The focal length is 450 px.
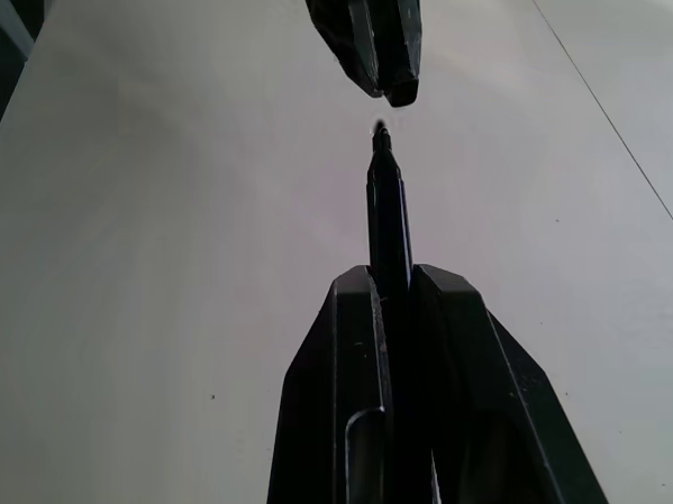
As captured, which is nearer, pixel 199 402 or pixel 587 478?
pixel 587 478

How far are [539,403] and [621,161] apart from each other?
28.2cm

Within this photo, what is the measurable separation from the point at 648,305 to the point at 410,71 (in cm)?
18.9

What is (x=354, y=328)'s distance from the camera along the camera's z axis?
6.9 centimetres

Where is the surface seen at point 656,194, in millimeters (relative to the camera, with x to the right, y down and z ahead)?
(194, -35, 269)

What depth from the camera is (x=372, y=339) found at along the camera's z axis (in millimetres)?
66

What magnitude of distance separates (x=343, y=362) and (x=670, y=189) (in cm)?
29.5

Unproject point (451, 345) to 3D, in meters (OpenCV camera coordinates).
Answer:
(0.017, 0.014, 0.064)

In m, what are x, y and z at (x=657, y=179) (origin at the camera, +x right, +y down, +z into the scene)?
(0.199, -0.045, 0.275)

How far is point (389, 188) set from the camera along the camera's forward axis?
10.2cm

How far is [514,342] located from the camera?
66mm

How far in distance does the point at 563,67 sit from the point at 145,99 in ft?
0.980

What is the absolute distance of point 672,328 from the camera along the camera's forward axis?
0.214 metres

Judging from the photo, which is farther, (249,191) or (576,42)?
(576,42)

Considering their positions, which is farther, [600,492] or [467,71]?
[467,71]

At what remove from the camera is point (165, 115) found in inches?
10.59

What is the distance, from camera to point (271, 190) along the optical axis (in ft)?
0.790

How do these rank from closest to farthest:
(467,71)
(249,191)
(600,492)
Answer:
1. (600,492)
2. (249,191)
3. (467,71)

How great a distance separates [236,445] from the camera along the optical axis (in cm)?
16.6

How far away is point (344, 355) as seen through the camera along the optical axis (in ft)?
0.211

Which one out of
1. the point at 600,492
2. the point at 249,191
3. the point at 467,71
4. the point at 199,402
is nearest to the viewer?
the point at 600,492

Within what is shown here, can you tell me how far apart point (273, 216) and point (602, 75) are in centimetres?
27.6
